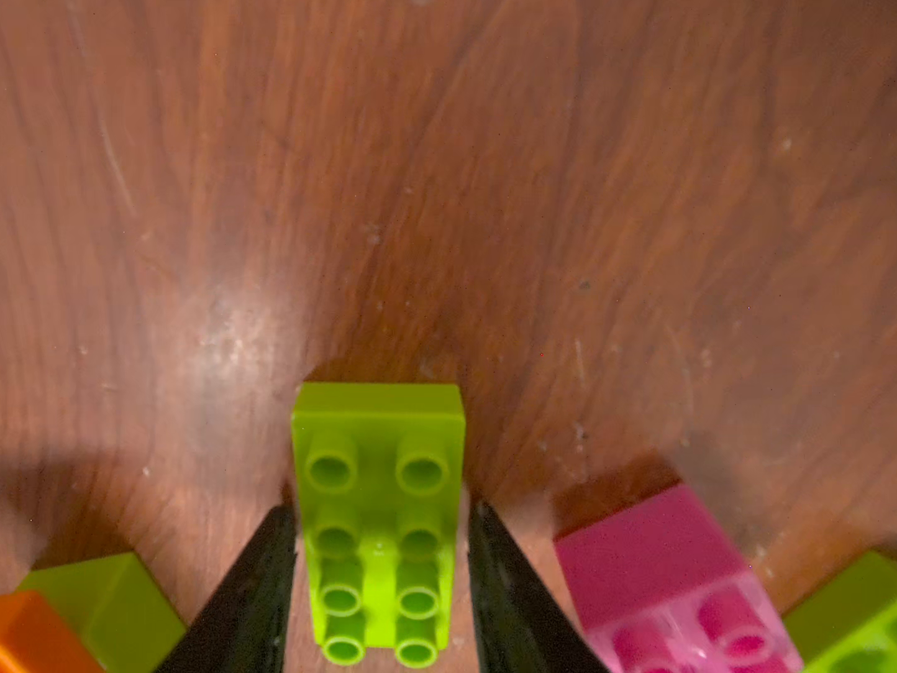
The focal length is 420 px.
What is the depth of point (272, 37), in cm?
6.2
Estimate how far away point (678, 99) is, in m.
0.064
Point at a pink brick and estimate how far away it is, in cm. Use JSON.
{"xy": [671, 601], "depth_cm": 7.7}
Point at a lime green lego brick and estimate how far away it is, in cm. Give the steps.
Pixel: (377, 435)
Edge pixels: (302, 524), (456, 526)
Span in the image = sqrt((456 - 302)^2 + (526 - 524)^2) = 154 px
True span: about 3.0 cm
Depth = focal length * true span / span in the image = 420 * 3.0 / 154 = 8.2 cm
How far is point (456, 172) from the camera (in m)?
0.068
